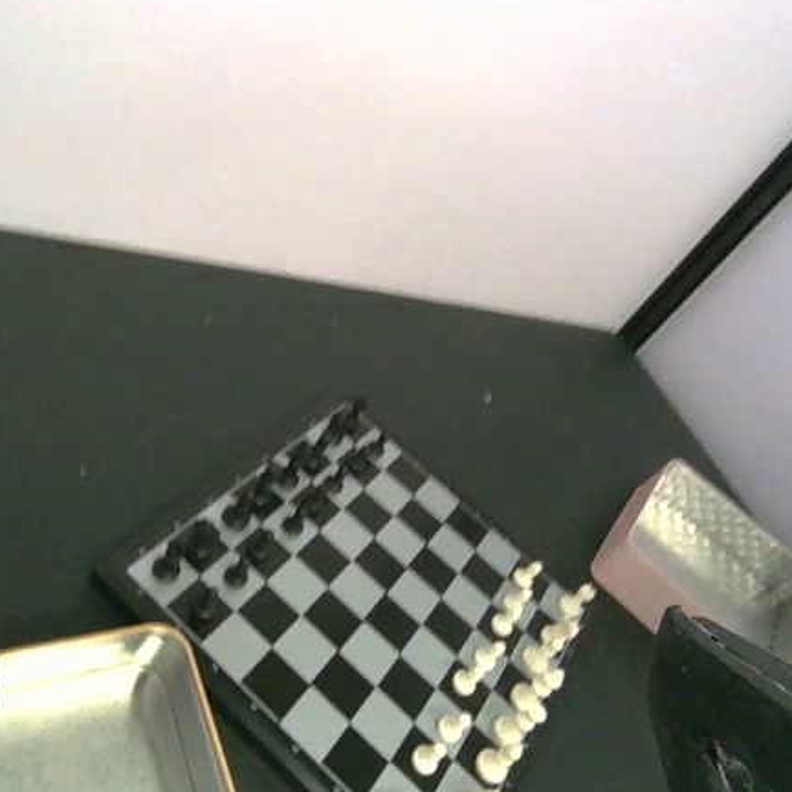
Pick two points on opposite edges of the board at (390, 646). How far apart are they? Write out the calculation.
Physical span ≈ 24.4 cm
Edges: (231, 480), (488, 747)
Span in the image = sqrt((488 - 231)^2 + (747 - 480)^2) = 371 px
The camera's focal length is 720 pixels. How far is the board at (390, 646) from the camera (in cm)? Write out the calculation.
Depth = focal length * physical span / span in the image = 720 * 24.4 / 371 = 47.4 cm
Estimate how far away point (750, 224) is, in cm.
87.4
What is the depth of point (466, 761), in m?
0.442
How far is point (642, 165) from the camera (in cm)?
80.4
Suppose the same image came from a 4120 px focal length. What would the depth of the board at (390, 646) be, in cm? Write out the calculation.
Depth = focal length * physical span / span in the image = 4120 * 24.4 / 371 = 271.0 cm
